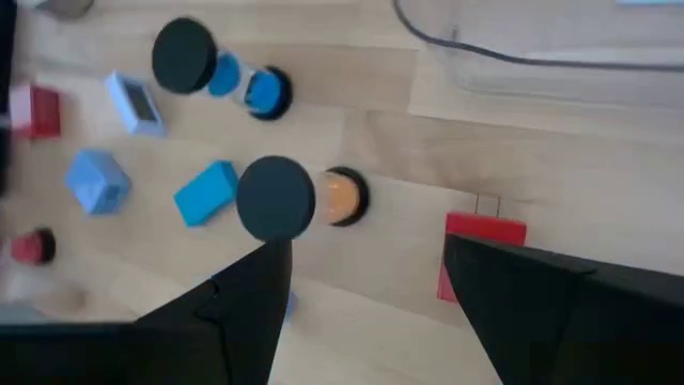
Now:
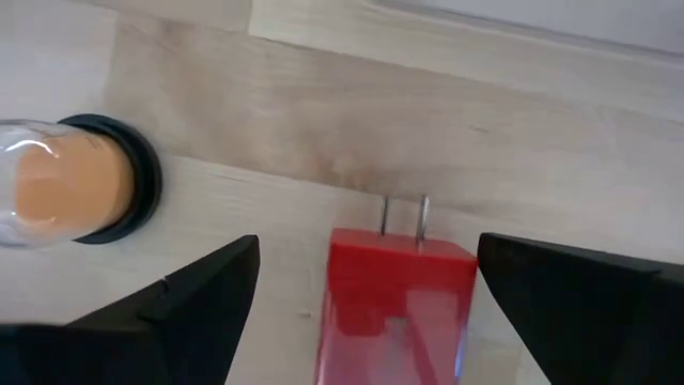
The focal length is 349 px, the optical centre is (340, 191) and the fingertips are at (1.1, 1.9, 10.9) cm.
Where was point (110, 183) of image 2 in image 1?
[351, 195]
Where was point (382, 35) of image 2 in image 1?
[475, 108]
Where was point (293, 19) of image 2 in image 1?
[429, 104]
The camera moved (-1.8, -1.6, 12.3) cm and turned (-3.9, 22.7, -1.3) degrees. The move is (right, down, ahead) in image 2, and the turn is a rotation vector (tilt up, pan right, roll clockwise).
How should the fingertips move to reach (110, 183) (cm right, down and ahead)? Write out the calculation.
Match in image 1: (351, 195)
Lens distortion: small
Corrected for the turn = (351, 195) rotated by (3.9, -22.7, 1.3) degrees = (207, 169)
Disparity in x = 207 - 110 = 97 px
Pixels from centre = 207 - 340 = -133 px
Depth = (focal length * move right - pixels from centre * move ahead) / disparity = (349 * (-1.8) - (-133) * 12.3) / 97 = (-628.2 - (-1635.9)) / 97 = 1007.7 / 97 = 10.4 cm
Right of the camera = (x - centre x) * depth / focal length = (110 - 340) * 10.4 / 349 = -6.9 cm
Down from the camera = (y - centre y) * depth / focal length = (183 - 191) * 10.4 / 349 = -0.2 cm
From the fingertips = (right, down, depth) - fingertips = (-6.9, -0.2, 10.4) - (1.1, 1.9, 10.9) = (-8.0, -2.1, -0.5) cm
Would the fingertips close on that exact spot? no
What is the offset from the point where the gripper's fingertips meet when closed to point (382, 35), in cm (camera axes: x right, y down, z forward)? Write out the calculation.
Match in image 1: (475, 108)
Lens distortion: small
Corrected for the turn = (475, 108) rotated by (3.9, -22.7, 1.3) degrees = (334, 90)
Disparity in y = 90 - 35 = 55 px
Pixels from centre = 90 - 191 = -101 px
Depth = (focal length * move down - pixels from centre * move ahead) / disparity = (349 * (-1.6) - (-101) * 12.3) / 55 = (-558.4 - (-1242.3)) / 55 = 683.9 / 55 = 12.4 cm
Right of the camera = (x - centre x) * depth / focal length = (382 - 340) * 12.4 / 349 = 1.5 cm
Down from the camera = (y - centre y) * depth / focal length = (35 - 191) * 12.4 / 349 = -5.5 cm
From the fingertips = (right, down, depth) - fingertips = (1.5, -5.5, 12.4) - (1.1, 1.9, 10.9) = (0.4, -7.4, 1.5) cm
Would the fingertips close on that exact spot? no
